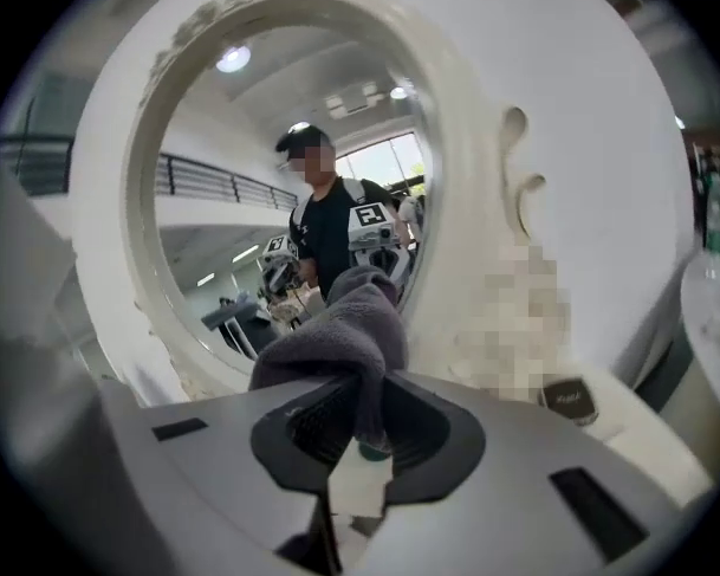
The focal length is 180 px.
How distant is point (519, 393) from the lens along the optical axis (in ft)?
0.500

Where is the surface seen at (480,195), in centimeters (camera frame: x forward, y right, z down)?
(10.8, 9.0, -6.9)

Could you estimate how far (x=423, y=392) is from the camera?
0.075m

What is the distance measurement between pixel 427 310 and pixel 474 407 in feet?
0.296

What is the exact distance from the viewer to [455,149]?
0.326 feet

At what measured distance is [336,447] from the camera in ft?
0.268

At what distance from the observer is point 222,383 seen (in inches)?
8.61

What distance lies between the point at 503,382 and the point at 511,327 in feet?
0.228

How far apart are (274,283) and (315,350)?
0.531m

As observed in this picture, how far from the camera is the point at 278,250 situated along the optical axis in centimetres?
58.7

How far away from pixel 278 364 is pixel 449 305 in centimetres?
13.5

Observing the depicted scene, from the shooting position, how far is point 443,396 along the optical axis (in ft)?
0.223

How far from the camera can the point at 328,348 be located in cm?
10.0

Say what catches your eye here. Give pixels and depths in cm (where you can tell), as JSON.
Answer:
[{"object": "mirror", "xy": [226, 182]}, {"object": "cloth", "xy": [337, 337], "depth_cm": 10.1}]

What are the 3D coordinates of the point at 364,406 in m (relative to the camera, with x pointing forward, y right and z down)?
(0.099, 0.002, 0.073)

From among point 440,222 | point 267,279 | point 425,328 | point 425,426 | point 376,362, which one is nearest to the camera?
point 425,426

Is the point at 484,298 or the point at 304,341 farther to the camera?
the point at 484,298

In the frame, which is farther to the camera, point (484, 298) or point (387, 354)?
point (484, 298)
